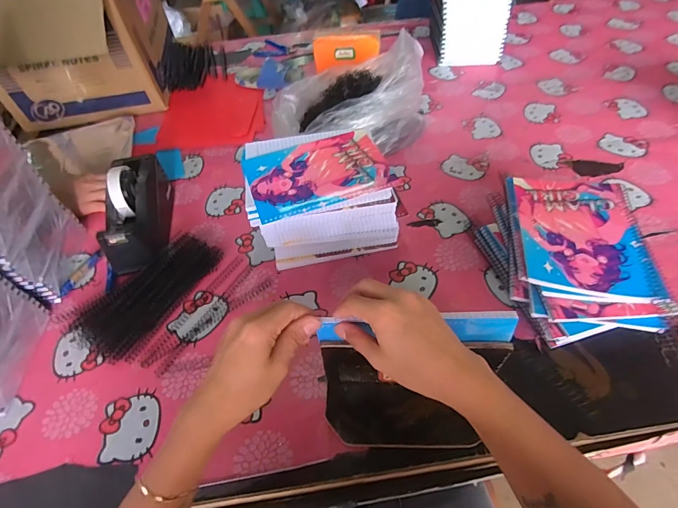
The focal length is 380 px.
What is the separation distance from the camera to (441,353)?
308 mm

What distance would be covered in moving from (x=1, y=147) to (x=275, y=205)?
38.9cm

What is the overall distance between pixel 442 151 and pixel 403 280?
350 mm

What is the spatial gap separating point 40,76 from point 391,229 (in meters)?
0.886

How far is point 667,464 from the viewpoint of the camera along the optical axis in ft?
3.853

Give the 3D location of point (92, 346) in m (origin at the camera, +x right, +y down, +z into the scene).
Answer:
(-0.353, 0.133, 0.540)

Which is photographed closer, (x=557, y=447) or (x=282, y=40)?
(x=557, y=447)

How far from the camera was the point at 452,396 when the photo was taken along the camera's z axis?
311 millimetres

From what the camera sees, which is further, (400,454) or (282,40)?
(282,40)

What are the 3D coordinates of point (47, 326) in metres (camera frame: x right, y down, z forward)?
(-0.441, 0.110, 0.573)

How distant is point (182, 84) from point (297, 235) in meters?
0.721

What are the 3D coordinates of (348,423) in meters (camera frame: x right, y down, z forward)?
(0.011, 0.203, 0.453)

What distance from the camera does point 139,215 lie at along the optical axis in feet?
2.027

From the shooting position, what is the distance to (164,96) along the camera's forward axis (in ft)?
3.214

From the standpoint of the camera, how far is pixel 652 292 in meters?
0.447

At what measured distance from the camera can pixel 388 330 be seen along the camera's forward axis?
1.040 ft

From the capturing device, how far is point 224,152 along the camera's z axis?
2.722 feet

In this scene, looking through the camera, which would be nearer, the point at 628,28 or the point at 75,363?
the point at 75,363

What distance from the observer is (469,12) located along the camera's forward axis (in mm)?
917

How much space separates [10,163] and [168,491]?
50.6cm

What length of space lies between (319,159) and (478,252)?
0.291m

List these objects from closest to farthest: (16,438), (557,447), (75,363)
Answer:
(557,447)
(16,438)
(75,363)

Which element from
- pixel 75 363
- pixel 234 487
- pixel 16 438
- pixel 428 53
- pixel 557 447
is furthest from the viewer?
pixel 428 53
